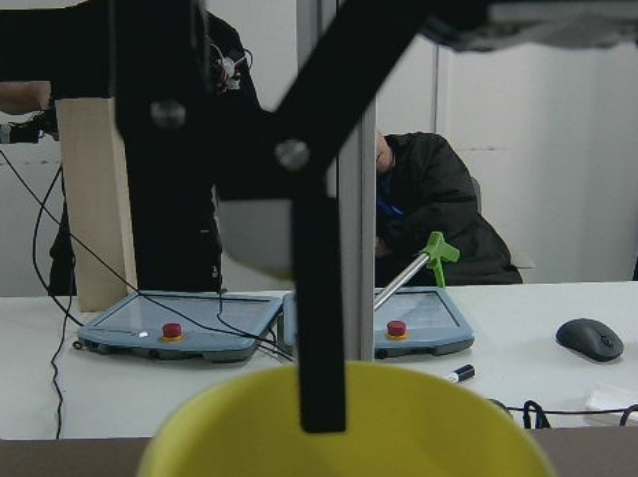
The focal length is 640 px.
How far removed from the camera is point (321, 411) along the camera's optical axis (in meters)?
0.145

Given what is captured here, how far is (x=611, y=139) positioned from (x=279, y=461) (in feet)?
8.689

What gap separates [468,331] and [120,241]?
0.641 meters

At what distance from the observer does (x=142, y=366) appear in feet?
3.191

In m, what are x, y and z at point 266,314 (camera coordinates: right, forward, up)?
(-0.089, 1.089, -0.130)

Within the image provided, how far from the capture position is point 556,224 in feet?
8.569

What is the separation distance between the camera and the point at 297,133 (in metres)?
0.137

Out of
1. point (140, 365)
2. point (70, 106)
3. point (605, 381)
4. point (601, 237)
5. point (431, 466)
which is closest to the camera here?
point (431, 466)

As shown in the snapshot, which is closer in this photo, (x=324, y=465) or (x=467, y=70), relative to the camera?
(x=324, y=465)

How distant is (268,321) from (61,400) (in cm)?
34.5

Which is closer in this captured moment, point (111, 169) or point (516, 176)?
point (111, 169)

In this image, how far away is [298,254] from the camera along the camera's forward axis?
156 mm

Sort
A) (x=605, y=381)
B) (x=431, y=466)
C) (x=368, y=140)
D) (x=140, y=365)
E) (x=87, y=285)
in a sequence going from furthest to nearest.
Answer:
(x=87, y=285), (x=140, y=365), (x=605, y=381), (x=368, y=140), (x=431, y=466)

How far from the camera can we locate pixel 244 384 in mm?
195

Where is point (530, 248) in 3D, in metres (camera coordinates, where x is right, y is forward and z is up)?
(0.855, 2.635, -0.042)

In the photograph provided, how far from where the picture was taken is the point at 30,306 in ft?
4.011

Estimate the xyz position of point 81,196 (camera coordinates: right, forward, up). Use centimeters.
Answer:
(-43.4, 114.7, 7.6)

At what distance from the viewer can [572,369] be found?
37.53 inches

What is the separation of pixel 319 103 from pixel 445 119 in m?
2.432

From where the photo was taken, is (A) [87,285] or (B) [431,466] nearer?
(B) [431,466]

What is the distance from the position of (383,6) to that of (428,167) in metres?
1.739

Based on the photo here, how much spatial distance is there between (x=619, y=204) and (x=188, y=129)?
2.757m

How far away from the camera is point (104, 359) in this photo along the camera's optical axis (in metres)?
0.994
